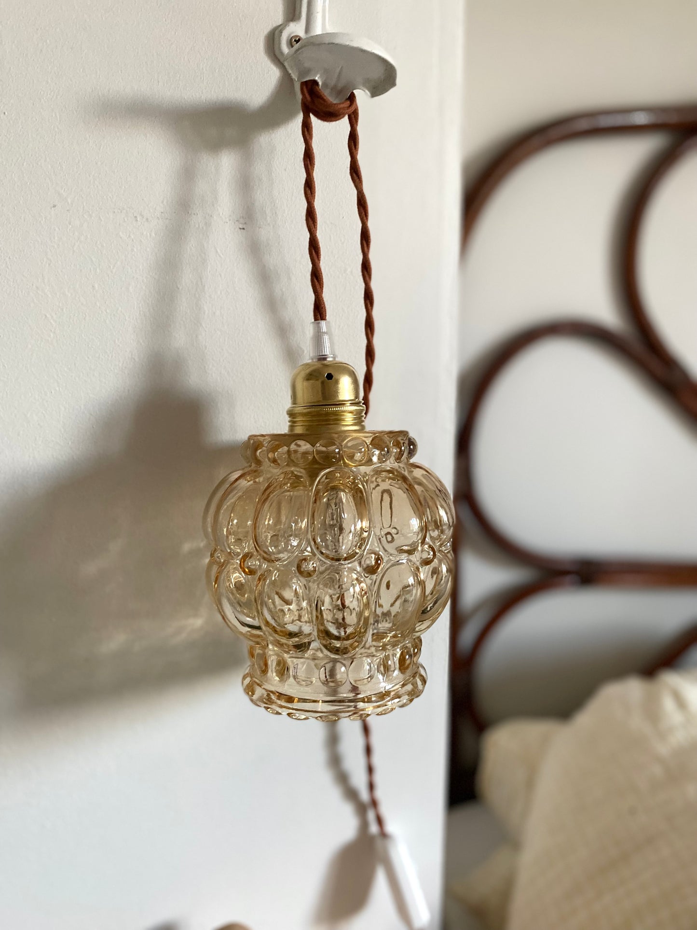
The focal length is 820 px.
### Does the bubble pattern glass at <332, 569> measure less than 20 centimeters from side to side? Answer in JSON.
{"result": true}

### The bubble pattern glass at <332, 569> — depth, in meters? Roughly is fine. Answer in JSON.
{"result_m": 0.43}

